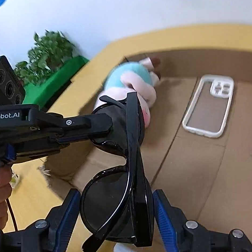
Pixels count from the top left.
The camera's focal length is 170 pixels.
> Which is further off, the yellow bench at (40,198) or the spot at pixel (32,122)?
the yellow bench at (40,198)
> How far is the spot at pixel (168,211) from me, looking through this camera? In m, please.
around 0.084 m
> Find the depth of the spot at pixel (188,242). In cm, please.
around 6.1 cm
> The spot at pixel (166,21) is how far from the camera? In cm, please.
around 67.2 cm
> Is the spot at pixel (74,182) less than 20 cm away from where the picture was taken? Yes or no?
no
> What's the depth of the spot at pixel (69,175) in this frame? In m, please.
around 0.318 m
